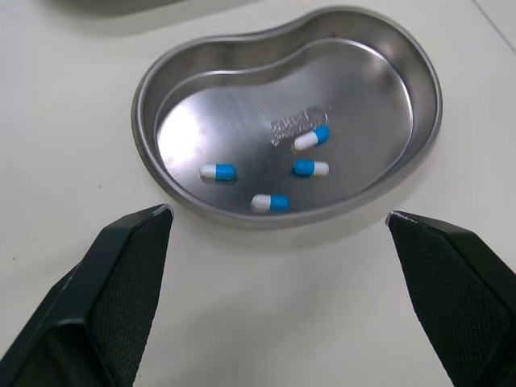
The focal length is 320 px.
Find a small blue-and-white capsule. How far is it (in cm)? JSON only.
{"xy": [214, 171], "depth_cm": 16.5}
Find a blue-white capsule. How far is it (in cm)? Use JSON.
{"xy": [303, 167], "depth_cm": 17.3}
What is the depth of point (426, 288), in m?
0.079
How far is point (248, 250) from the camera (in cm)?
15.7
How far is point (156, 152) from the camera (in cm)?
16.4
